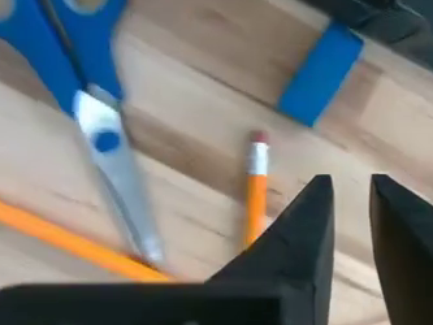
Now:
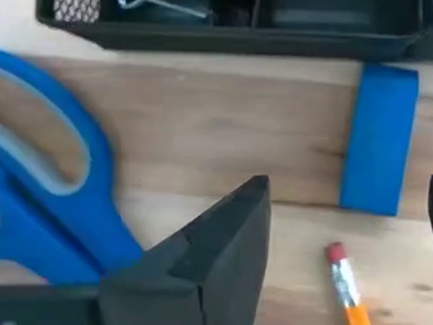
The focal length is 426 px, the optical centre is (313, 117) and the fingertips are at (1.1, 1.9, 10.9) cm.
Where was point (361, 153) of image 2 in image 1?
[305, 80]
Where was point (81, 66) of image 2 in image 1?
out of view
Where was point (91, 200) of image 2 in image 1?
[96, 27]
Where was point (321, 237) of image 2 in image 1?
[252, 123]
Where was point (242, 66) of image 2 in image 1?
out of view
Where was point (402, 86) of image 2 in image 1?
[349, 46]
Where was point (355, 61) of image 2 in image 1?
[327, 16]
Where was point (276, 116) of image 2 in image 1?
[257, 28]
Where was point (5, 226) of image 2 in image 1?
[17, 16]
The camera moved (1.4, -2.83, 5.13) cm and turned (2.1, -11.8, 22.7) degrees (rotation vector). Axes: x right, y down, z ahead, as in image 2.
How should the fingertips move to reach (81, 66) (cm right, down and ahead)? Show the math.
Match in image 1: out of view, so can't triangulate
Estimated depth ≈ 15.0 cm
Right of the camera = (x - centre x) · depth / focal length = (81 - 313) · 15.0 / 426 = -8.2 cm
Down from the camera = (y - centre y) · depth / focal length = (66 - 117) · 15.0 / 426 = -1.8 cm
From the fingertips = (right, down, depth) - fingertips = (-8.2, -1.8, 15.0) - (1.1, 1.9, 10.9) = (-9.3, -3.7, 4.1) cm
Between the fingers? no
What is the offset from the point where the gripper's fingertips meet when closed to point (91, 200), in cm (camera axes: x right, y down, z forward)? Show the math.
Match in image 1: (96, 27)
Lens distortion: small
Corrected for the turn = (96, 27) rotated by (-2.1, 11.8, -22.7) degrees = (183, 116)
Parallax in x = 183 - 91 = 92 px
Pixels from centre = 183 - 313 = -130 px
Depth = (focal length · move right - pixels from centre · move ahead) / parallax = (426 · 1.4 - (-130) · 5.13) / 92 = (596.4 - (-666.9)) / 92 = 1263.3 / 92 = 13.7 cm
Right of the camera = (x - centre x) · depth / focal length = (91 - 313) · 13.7 / 426 = -7.1 cm
Down from the camera = (y - centre y) · depth / focal length = (200 - 117) · 13.7 / 426 = 2.7 cm
From the fingertips = (right, down, depth) - fingertips = (-7.1, 2.7, 13.7) - (1.1, 1.9, 10.9) = (-8.2, 0.8, 2.8) cm
Between the fingers? no
